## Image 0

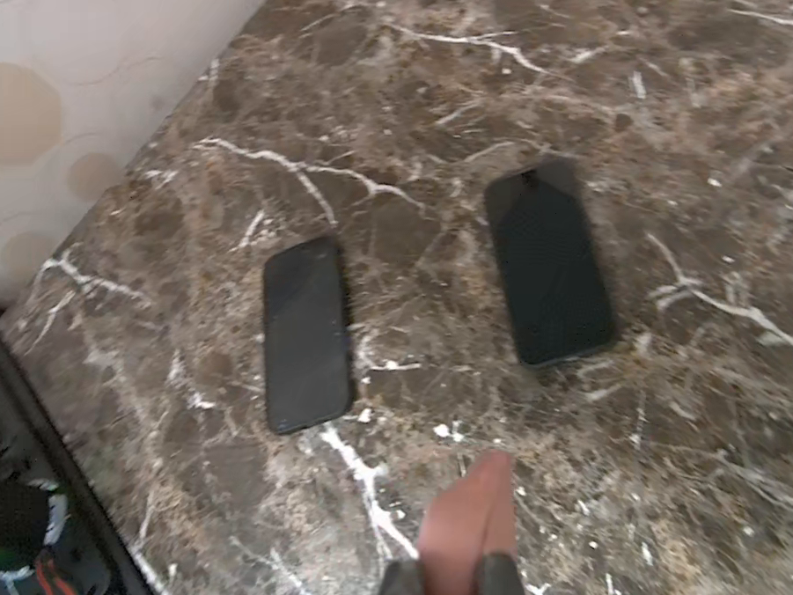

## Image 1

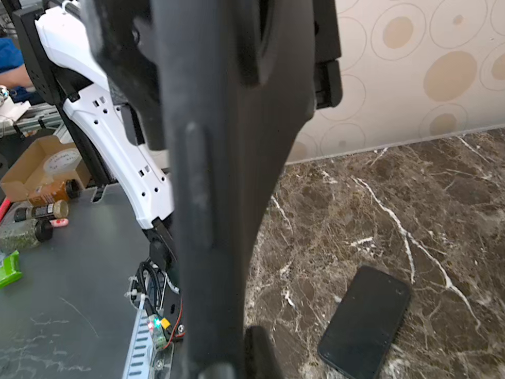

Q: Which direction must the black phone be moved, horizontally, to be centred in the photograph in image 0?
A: left
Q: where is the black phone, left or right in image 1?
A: right
